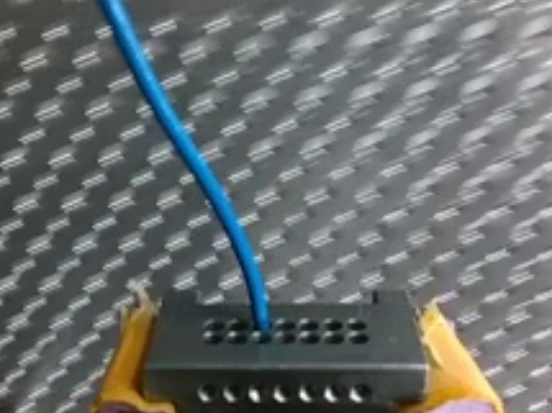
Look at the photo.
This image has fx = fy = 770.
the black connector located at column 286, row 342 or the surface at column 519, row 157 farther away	the surface at column 519, row 157
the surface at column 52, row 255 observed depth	33.1 centimetres
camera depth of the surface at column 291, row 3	27.4 centimetres
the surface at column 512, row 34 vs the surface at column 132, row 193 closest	the surface at column 512, row 34
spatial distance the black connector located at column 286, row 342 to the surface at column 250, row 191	19.4 centimetres
